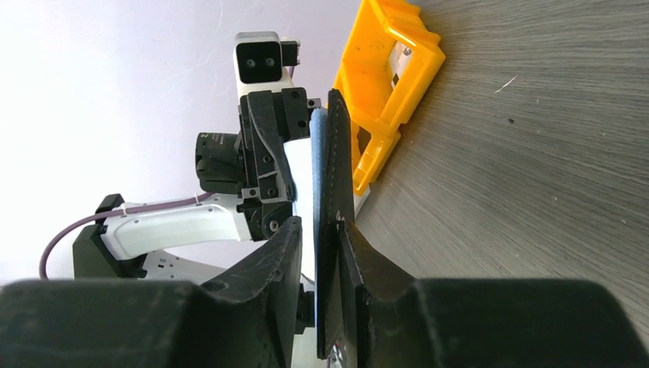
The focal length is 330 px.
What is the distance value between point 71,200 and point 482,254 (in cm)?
84.2

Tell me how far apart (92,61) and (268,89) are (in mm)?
532

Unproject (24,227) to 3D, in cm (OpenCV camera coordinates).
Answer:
(-68.6, 9.5, 74.3)

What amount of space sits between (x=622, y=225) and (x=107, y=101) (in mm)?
812

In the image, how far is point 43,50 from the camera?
62.1 centimetres

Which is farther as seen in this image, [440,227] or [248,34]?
[440,227]

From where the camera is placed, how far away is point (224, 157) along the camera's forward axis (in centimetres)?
37.1

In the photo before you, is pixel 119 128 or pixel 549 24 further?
pixel 119 128

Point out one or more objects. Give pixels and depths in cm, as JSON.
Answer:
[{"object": "holder", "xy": [334, 169], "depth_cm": 13.0}]

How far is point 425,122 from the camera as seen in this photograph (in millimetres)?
411

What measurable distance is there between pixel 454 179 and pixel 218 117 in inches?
21.70

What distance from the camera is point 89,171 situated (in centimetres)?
72.1

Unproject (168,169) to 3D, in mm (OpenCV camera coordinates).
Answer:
(-360, -37, 751)

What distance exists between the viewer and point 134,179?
2.443ft

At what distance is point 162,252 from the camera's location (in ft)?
1.594

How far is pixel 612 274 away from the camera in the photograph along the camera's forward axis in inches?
7.45

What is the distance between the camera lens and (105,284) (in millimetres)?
34

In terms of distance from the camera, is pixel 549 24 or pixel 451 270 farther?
pixel 451 270
